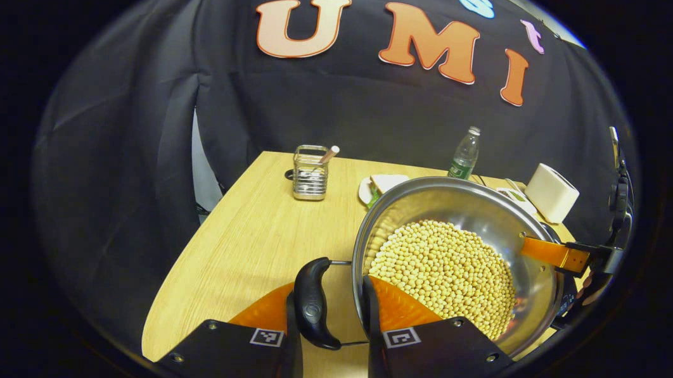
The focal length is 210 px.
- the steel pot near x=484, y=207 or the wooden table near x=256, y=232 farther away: wooden table
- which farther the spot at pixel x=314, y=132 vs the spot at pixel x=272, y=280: spot at pixel x=314, y=132
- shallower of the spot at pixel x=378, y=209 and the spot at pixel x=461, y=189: spot at pixel x=378, y=209
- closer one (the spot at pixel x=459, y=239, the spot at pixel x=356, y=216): spot at pixel x=459, y=239
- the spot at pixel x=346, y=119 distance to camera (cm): 64.2
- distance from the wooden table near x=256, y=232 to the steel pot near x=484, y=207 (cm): 38.3
